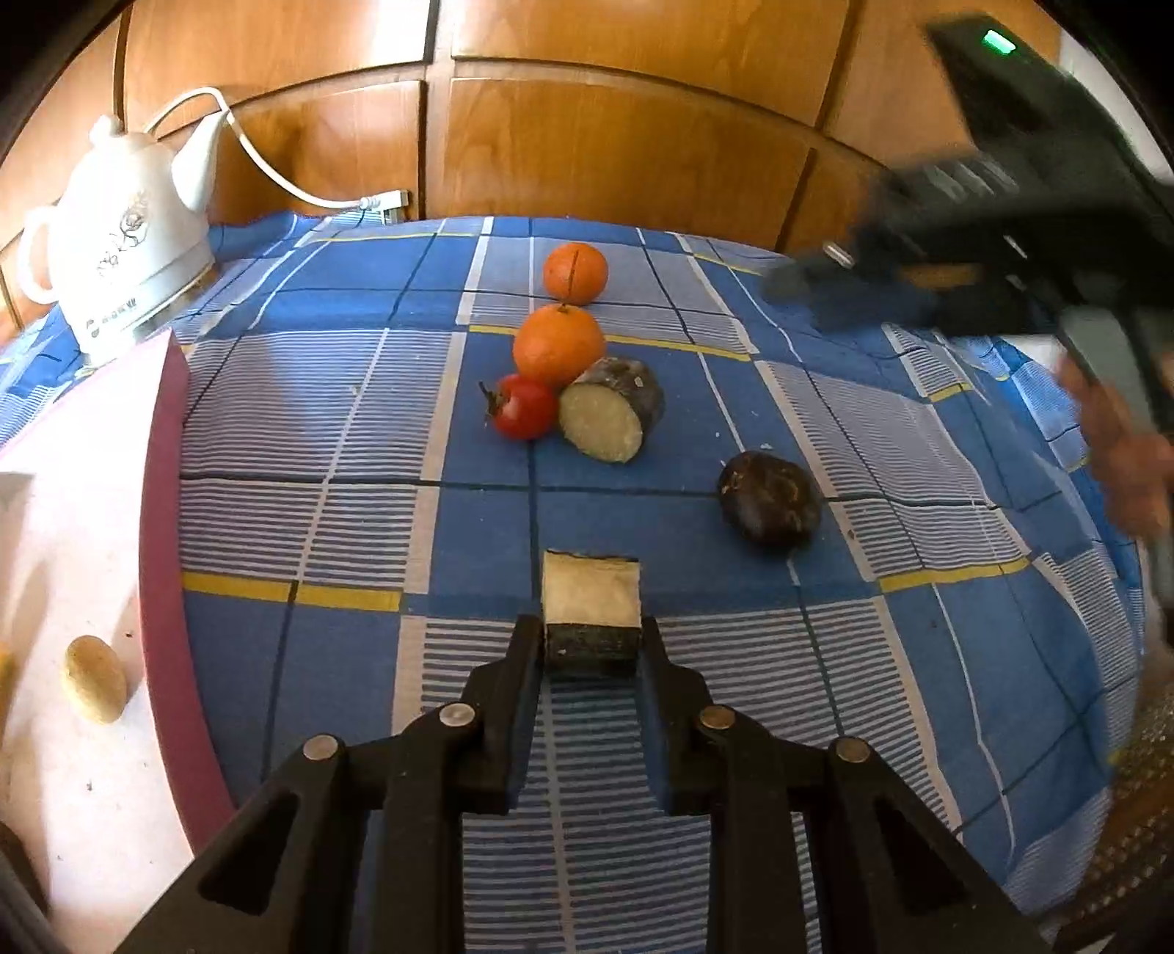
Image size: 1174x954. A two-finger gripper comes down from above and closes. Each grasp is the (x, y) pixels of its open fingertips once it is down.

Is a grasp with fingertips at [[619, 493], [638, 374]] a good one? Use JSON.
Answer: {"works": true}

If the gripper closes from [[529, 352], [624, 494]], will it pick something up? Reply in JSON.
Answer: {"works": false, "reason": "blocked"}

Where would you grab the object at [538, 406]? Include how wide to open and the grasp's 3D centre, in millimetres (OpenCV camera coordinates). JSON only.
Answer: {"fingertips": [[459, 398], [677, 429]], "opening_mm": 87, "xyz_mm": [-5, -39, 172]}

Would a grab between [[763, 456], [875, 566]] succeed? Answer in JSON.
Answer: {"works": false, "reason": "slips"}

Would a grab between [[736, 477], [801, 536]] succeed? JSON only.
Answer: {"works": false, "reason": "too_narrow"}

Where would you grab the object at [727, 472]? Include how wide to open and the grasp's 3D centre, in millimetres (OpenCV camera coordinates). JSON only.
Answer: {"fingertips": [[695, 462], [826, 564]], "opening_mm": 64, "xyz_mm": [66, 0, 160]}

